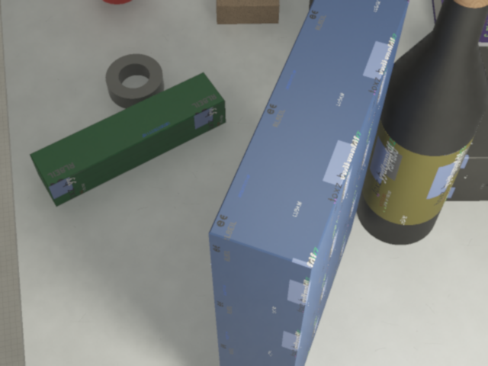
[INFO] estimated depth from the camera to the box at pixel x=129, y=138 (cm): 73.2
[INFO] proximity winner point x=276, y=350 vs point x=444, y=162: point x=276, y=350
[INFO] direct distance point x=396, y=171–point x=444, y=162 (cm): 4.0
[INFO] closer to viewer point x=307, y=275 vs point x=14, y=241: point x=307, y=275
